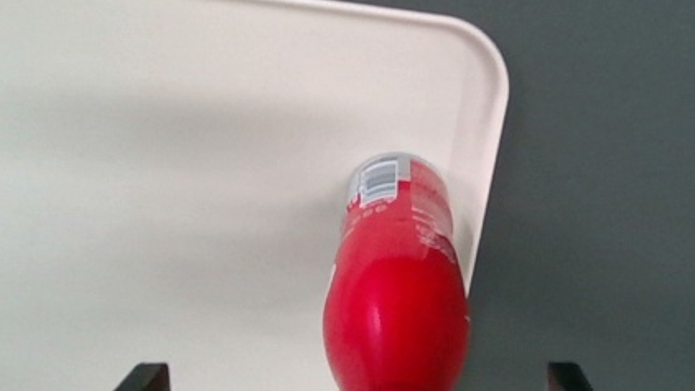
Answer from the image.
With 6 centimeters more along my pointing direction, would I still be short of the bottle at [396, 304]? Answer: nope
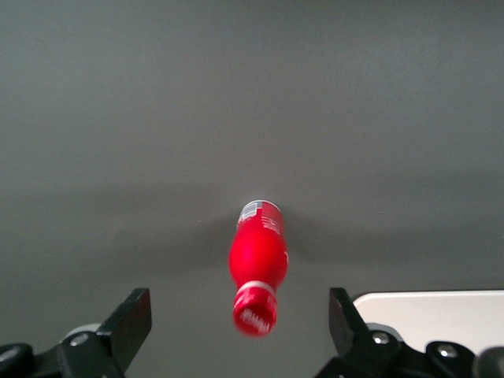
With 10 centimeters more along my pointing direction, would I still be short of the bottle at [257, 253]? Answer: nope
